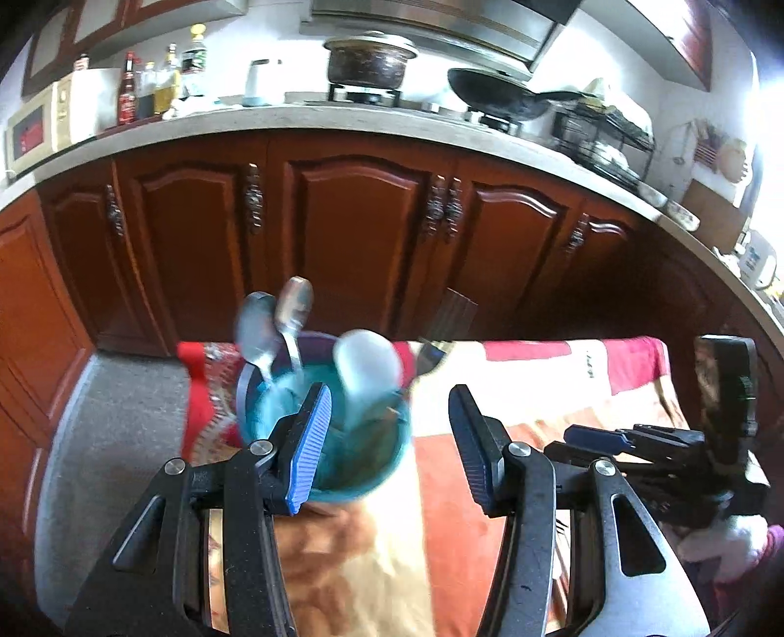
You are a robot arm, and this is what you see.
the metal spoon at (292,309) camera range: 0.200 m.
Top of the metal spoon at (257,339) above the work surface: 0.184 m.
